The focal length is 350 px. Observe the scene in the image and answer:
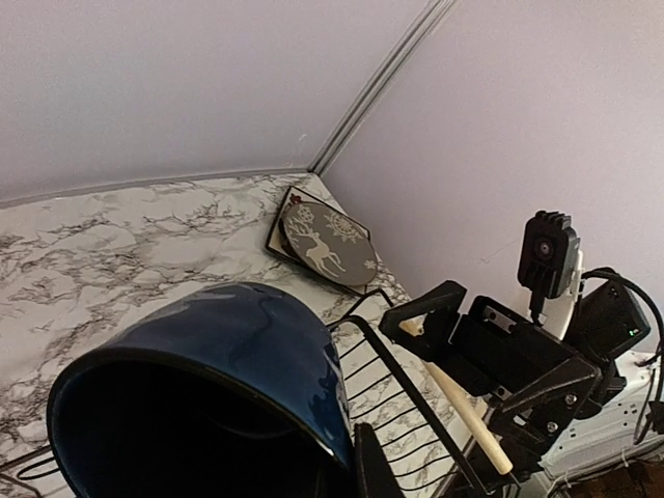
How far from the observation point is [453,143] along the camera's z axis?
67.4 cm

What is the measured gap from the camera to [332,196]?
852 millimetres

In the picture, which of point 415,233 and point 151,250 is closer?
point 151,250

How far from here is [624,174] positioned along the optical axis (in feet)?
1.535

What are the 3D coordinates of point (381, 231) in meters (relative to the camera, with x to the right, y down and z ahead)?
(0.102, -0.058, 0.835)

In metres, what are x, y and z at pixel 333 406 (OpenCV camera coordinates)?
(-0.001, 0.037, 0.081)

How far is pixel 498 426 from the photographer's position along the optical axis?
15.1 centimetres

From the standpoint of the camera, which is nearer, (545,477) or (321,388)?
(321,388)

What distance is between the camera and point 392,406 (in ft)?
1.809

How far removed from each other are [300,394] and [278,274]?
53.5cm

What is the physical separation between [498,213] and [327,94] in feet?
1.412

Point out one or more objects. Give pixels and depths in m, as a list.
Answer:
- dark blue mug (223, 348): 0.074 m

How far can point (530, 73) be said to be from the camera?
0.535 metres

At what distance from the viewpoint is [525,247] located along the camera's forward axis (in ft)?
0.713

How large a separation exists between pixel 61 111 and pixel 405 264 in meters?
0.739

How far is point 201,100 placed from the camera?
1.676 ft

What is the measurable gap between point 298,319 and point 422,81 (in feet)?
2.368
